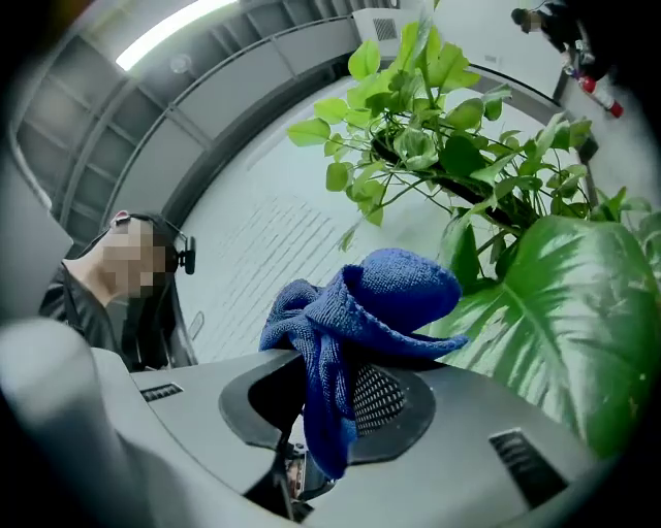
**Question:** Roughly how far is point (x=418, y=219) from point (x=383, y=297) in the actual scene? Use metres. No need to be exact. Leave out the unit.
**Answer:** 0.71

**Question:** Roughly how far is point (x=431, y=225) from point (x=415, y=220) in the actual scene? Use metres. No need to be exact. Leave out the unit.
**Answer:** 0.07

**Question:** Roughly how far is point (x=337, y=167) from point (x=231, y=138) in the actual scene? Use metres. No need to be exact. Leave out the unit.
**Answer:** 2.01

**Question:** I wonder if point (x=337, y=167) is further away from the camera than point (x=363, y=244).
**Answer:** No

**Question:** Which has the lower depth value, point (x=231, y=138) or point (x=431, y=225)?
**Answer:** point (x=431, y=225)

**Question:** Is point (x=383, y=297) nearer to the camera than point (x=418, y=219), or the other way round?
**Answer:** point (x=383, y=297)

